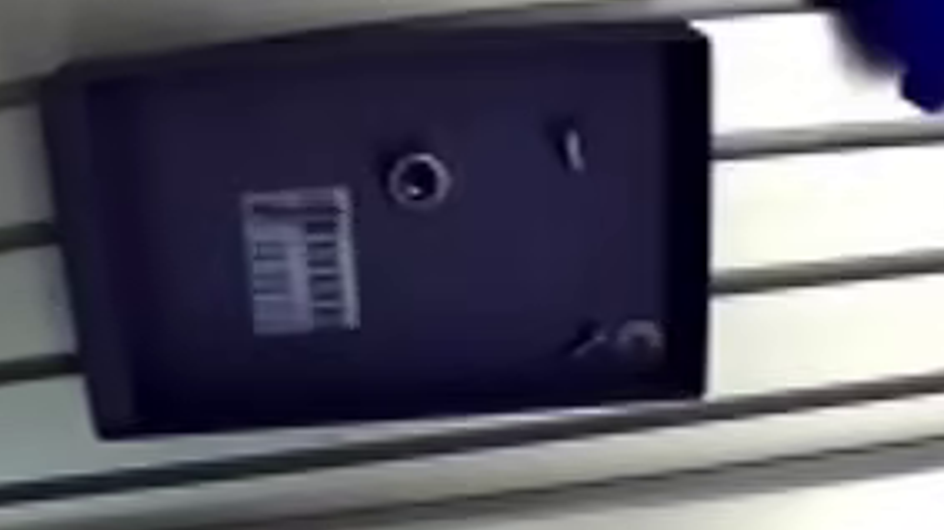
Determine whether the white label is wider than 0.7 inches.
A: No
B: Yes
B
